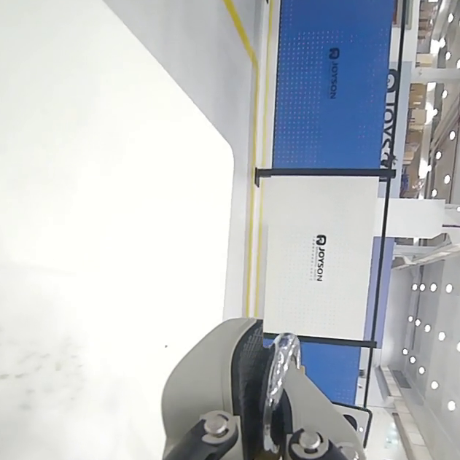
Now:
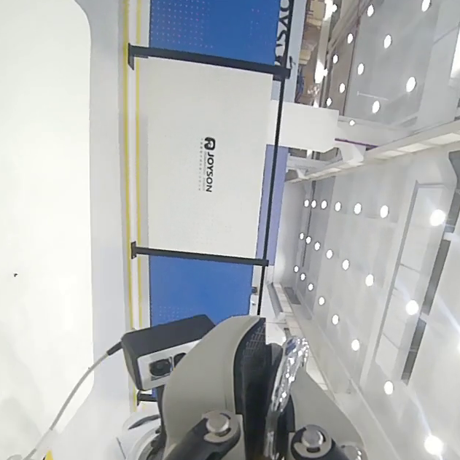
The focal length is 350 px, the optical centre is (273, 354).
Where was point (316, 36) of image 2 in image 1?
[419, 138]
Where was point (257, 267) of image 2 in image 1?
[365, 350]
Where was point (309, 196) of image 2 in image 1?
[417, 280]
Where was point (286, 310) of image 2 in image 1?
[395, 394]
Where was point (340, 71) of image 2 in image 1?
[444, 165]
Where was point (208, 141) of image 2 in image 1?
[319, 237]
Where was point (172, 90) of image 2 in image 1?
[289, 199]
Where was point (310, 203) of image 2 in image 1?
[418, 287]
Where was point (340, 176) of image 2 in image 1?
[450, 258]
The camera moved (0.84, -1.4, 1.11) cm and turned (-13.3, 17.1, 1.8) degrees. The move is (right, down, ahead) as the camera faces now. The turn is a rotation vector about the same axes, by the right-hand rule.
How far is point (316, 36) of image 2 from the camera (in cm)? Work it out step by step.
In image 1: (419, 138)
Lens distortion: too large to triangulate
Estimated depth ≈ 543.9 cm
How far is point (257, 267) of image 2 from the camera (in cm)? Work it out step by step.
In image 1: (365, 350)
Lens distortion: small
Without the rotation = (365, 350) rotated by (13.3, -17.1, -1.8) degrees = (258, 267)
Disparity in x = 258 - 257 = 1 px, too small to triangulate
Estimated depth ≈ 325.6 cm
